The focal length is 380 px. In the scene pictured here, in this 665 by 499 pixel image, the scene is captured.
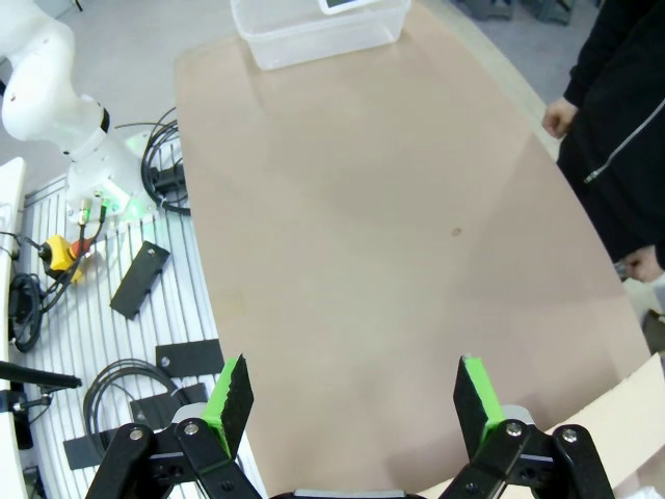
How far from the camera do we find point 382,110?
605mm

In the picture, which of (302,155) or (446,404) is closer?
(446,404)

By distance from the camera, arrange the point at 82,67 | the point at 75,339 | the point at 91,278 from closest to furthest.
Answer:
the point at 75,339
the point at 91,278
the point at 82,67

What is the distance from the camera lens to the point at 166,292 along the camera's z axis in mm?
654

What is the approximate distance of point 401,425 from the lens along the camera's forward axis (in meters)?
0.42

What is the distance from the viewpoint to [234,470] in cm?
7.7

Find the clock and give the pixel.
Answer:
(348, 4)

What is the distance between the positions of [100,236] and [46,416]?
402 mm

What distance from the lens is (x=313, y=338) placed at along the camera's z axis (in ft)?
1.54

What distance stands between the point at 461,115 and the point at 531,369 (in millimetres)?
427

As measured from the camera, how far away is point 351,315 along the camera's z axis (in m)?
0.48

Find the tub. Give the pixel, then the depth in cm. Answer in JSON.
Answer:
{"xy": [312, 36], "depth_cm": 59.1}

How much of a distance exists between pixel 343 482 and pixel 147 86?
2.25 meters

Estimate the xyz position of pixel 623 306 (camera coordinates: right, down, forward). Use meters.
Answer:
(0.454, 0.075, 0.461)

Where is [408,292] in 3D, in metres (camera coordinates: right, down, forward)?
(0.100, 0.045, 0.487)

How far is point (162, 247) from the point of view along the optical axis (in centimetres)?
67.1

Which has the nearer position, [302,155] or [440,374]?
[440,374]

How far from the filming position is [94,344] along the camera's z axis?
2.026 feet

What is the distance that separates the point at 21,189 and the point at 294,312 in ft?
2.60
